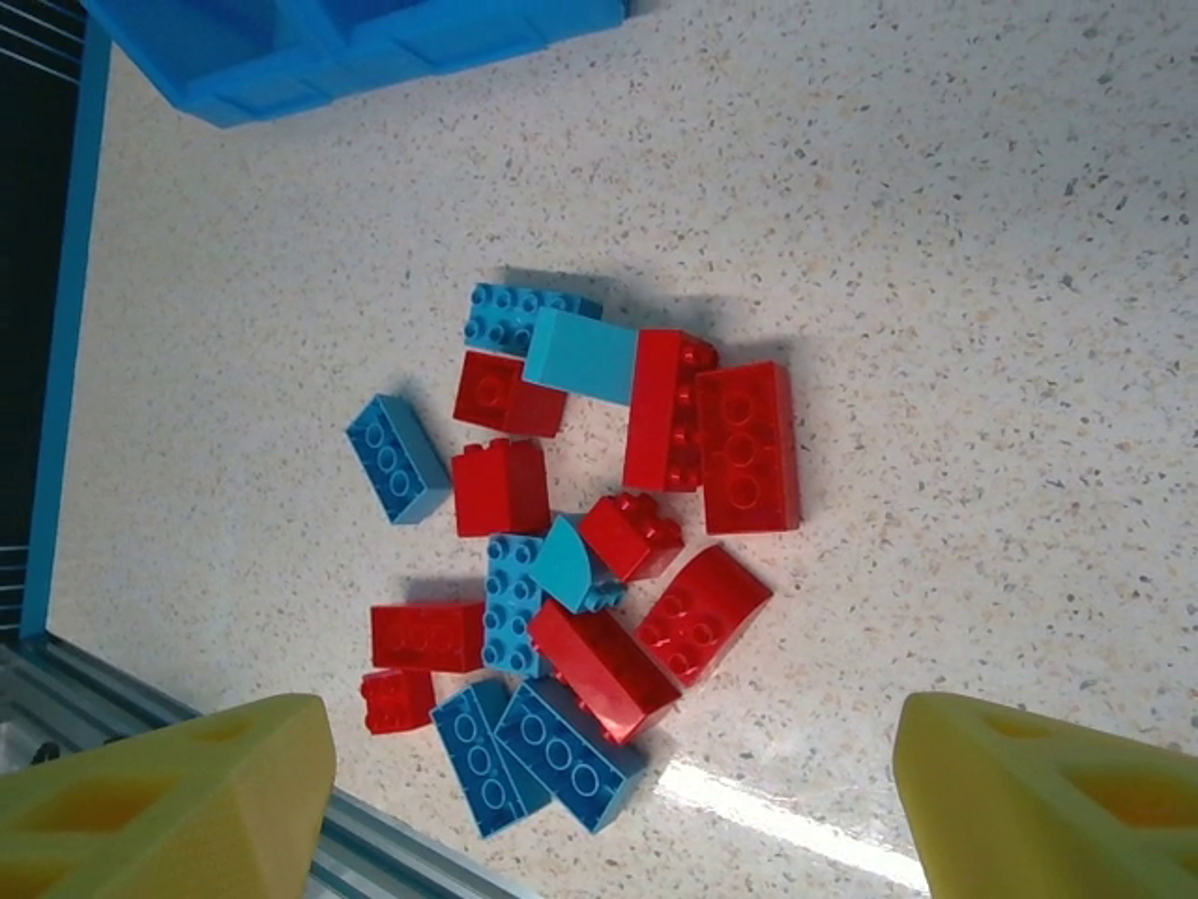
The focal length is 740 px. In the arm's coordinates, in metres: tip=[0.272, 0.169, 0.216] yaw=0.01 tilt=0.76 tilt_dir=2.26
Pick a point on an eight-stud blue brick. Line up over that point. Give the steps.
Eight-stud blue brick: at (500, 323)
Going straight down, the gripper lands at: (902, 598)
Offset right in the image ≈ -0.169 m
Offset up in the image ≈ 0.126 m
Image right, in the arm's axes = (cos(yaw), sin(yaw)) = (cos(0.01), sin(0.01)) = (1.000, 0.010)
Image up, in the arm's axes = (-sin(yaw), cos(yaw)) = (-0.010, 1.000)
Move = offset right * image right + offset up * image up = -0.169 * (1.000, 0.010) + 0.126 * (-0.010, 1.000) = (-0.170, 0.124) m
Goal = tip + move = (0.272, 0.169) + (-0.170, 0.124) = (0.102, 0.293) m
Length of the move = sqrt((-0.170)^2 + 0.124^2) = 0.210 m
Already lined up (within 0.02 m)? 0.210 >= 0.02, so no
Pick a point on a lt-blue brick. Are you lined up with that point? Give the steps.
Lt-blue brick: at (500, 791)
Going straight down, the gripper lands at: (902, 598)
Offset right in the image ≈ -0.173 m
Offset up in the image ≈ -0.090 m
Image right, in the arm's axes = (cos(yaw), sin(yaw)) = (cos(0.01), sin(0.01)) = (1.000, 0.010)
Image up, in the arm's axes = (-sin(yaw), cos(yaw)) = (-0.010, 1.000)
Move = offset right * image right + offset up * image up = -0.173 * (1.000, 0.010) + (-0.090) * (-0.010, 1.000) = (-0.172, -0.092) m
Goal = tip + move = (0.272, 0.169) + (-0.172, -0.092) = (0.100, 0.077) m
Length of the move = sqrt((-0.172)^2 + (-0.092)^2) = 0.195 m
Lined up (within 0.02 m)? 0.195 >= 0.02, so no
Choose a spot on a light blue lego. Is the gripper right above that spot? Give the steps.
Light blue lego: at (405, 469)
Going straight down, the gripper lands at: (902, 598)
Offset right in the image ≈ -0.232 m
Offset up in the image ≈ 0.060 m
Image right, in the arm's axes = (cos(yaw), sin(yaw)) = (cos(0.01), sin(0.01)) = (1.000, 0.010)
Image up, in the arm's axes = (-sin(yaw), cos(yaw)) = (-0.010, 1.000)
Move = offset right * image right + offset up * image up = -0.232 * (1.000, 0.010) + 0.060 * (-0.010, 1.000) = (-0.233, 0.058) m
Goal = tip + move = (0.272, 0.169) + (-0.233, 0.058) = (0.039, 0.227) m
Length of the move = sqrt((-0.233)^2 + 0.058^2) = 0.240 m
Lined up (within 0.02 m)? 0.240 >= 0.02, so no
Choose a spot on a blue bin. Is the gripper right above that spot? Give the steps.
Blue bin: at (255, 83)
Going straight down, the gripper lands at: (902, 598)
Offset right in the image ≈ -0.316 m
Offset up in the image ≈ 0.281 m
Image right, in the arm's axes = (cos(yaw), sin(yaw)) = (cos(0.01), sin(0.01)) = (1.000, 0.010)
Image up, in the arm's axes = (-sin(yaw), cos(yaw)) = (-0.010, 1.000)
Move = offset right * image right + offset up * image up = -0.316 * (1.000, 0.010) + 0.281 * (-0.010, 1.000) = (-0.319, 0.278) m
Goal = tip + move = (0.272, 0.169) + (-0.319, 0.278) = (-0.047, 0.447) m
Length of the move = sqrt((-0.319)^2 + 0.278^2) = 0.423 m
Lined up (within 0.02 m)? 0.423 >= 0.02, so no
